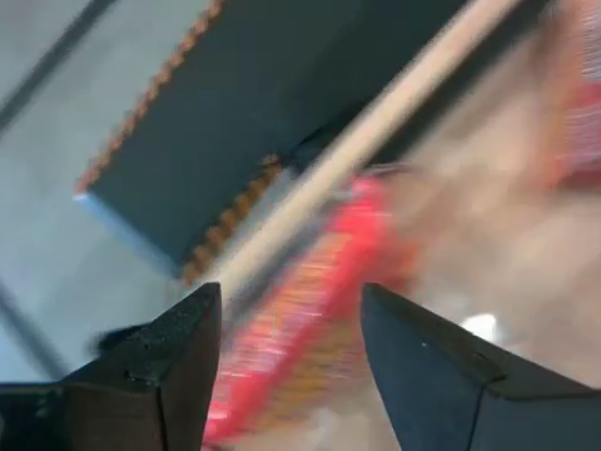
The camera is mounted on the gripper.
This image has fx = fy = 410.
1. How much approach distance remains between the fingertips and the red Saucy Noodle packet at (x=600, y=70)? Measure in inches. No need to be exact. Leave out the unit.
6
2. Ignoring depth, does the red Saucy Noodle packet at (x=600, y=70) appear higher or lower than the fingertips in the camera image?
Higher.
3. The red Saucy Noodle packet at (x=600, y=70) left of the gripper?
No.
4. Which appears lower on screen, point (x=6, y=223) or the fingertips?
The fingertips.
